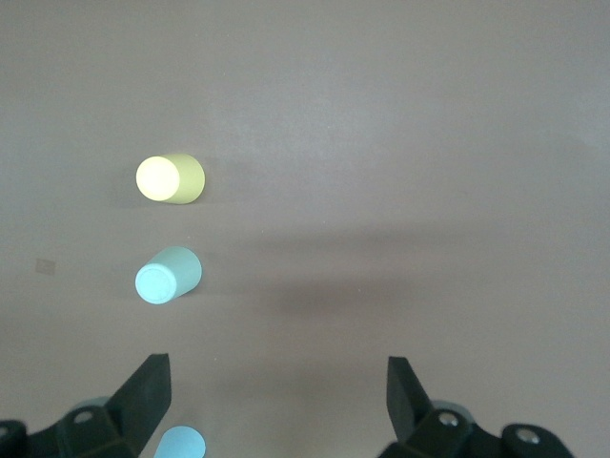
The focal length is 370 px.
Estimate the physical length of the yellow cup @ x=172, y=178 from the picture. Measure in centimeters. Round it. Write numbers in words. ten centimetres
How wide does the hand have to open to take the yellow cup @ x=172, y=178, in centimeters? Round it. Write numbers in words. six centimetres
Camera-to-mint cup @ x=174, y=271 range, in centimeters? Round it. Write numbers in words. fifty centimetres
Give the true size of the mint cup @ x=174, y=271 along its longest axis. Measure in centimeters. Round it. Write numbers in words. ten centimetres
